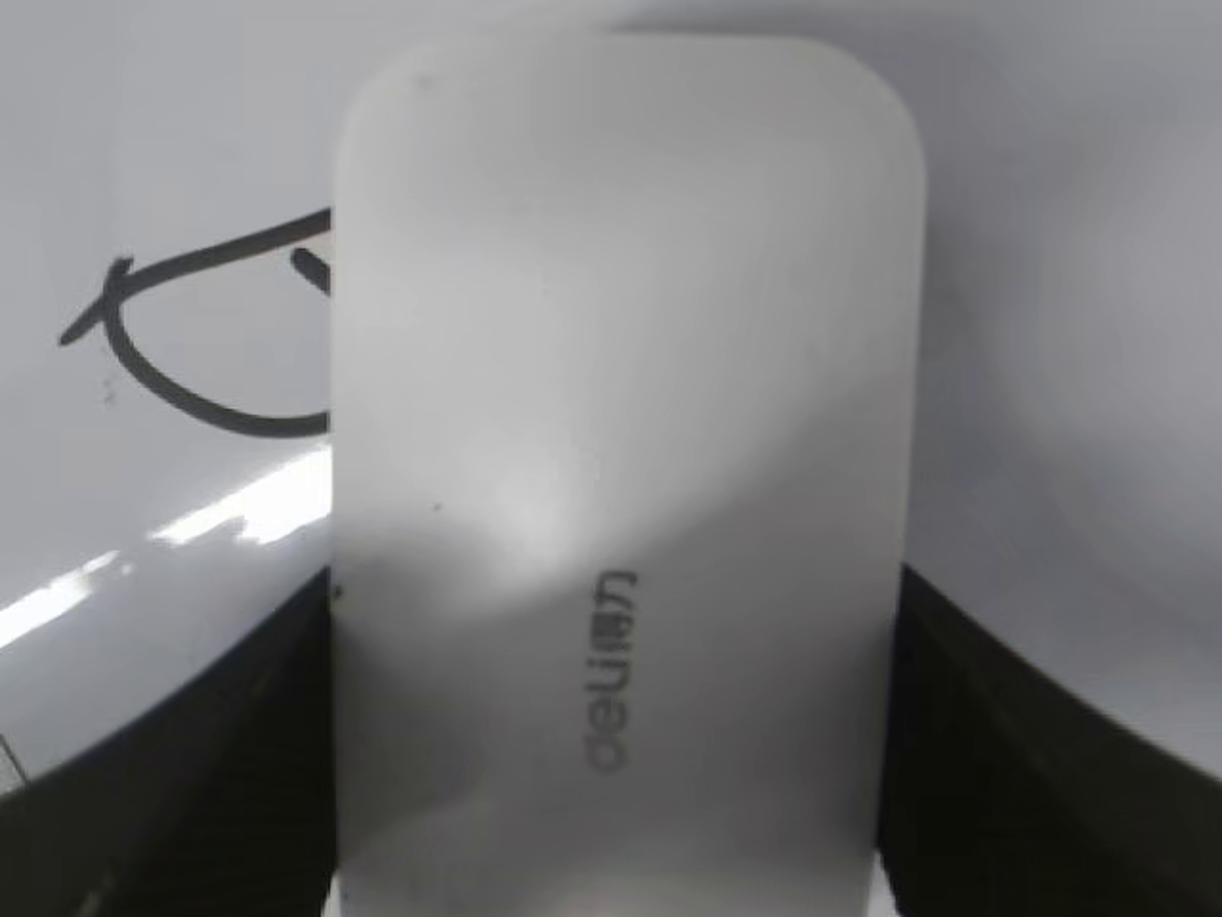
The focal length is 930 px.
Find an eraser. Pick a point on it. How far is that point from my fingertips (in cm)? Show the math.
Where the fingertips would meet: at (606, 620), depth ≈ 12.1 cm
Eraser: at (611, 423), depth ≈ 9.8 cm
Forward = object depth - fingertip depth = 9.8 - 12.1 = -2.3 cm
Right of the fingertips ≈ 0.1 cm
Down from the fingertips ≈ -2.5 cm
Total distance = sqrt(forward^2 + right^2 + down^2) = sqrt((-2.3)^2 + 0.1^2 + (-2.5)^2) = 3.4 cm
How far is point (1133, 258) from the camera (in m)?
0.15
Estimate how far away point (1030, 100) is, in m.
0.14
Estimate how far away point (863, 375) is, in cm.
9.9
